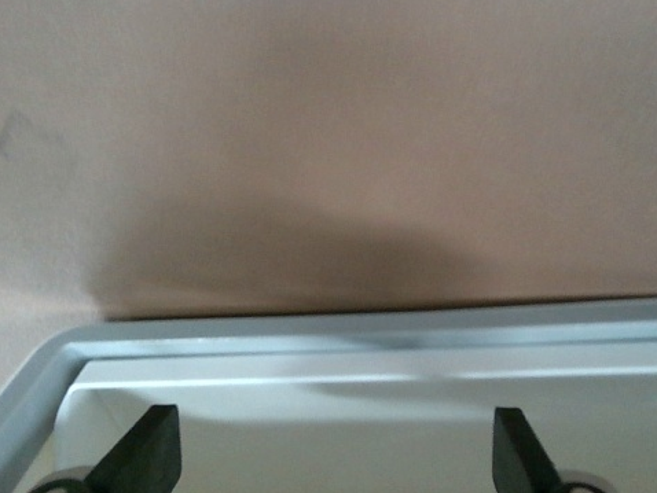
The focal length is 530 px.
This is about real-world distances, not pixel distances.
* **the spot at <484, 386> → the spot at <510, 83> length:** 98 mm
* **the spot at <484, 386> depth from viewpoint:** 175 mm
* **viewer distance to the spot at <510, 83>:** 141 mm
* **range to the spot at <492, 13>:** 132 mm
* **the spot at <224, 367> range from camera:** 192 mm
